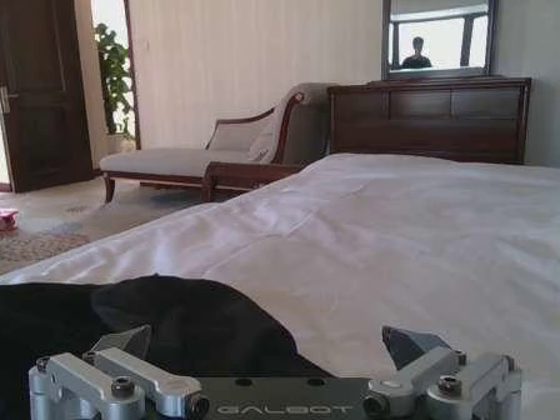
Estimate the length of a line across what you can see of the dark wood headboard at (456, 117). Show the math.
Real size ≈ 112.8 cm
Edge pixels: (331, 111), (526, 121)
Size in pixels = √((526 − 331)² + (121 − 111)²) = 195 px
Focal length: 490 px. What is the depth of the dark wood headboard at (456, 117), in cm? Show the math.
Distance = focal length × real size ÷ size in pixels = 490 × 112.8 ÷ 195 = 283.4 cm
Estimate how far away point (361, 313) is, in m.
0.534
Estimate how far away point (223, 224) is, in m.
0.921
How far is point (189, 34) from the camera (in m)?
4.201
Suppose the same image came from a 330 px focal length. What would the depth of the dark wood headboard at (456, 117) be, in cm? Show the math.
Distance = focal length × real size ÷ size in pixels = 330 × 112.8 ÷ 195 = 190.9 cm
